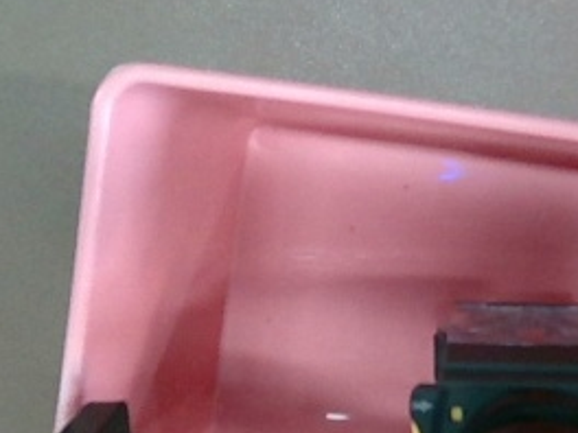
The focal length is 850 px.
<question>Which is farther out, the spot at [515, 281] or the spot at [574, 132]? Reply in plain English.</question>
<answer>The spot at [515, 281], it's more distant.</answer>
<question>I want to know how far the spot at [255, 431] is from the camera. No need to be exact. Reply in plain English.</question>
<answer>22 cm.</answer>
<question>Report the depth value at the spot at [509, 381]. No need to be exact. Reply in plain English.</question>
<answer>I'd estimate 14 cm.</answer>
